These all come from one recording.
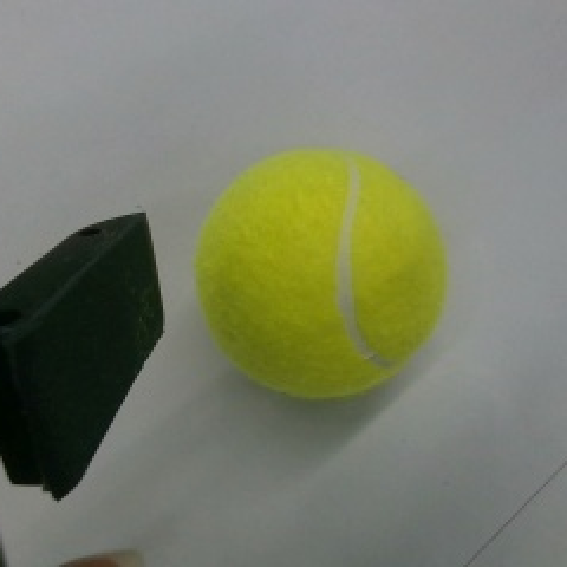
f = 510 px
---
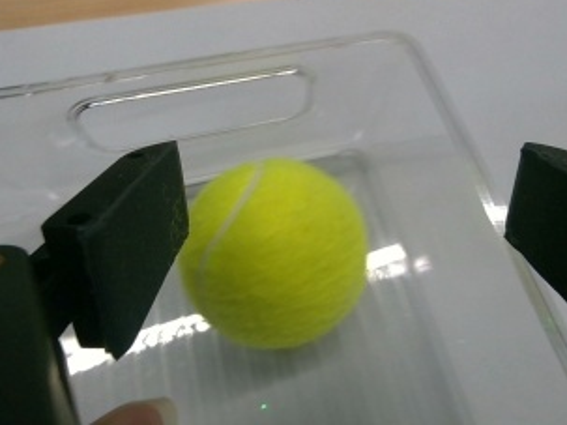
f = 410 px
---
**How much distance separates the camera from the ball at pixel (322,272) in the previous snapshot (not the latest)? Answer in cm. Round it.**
11 centimetres

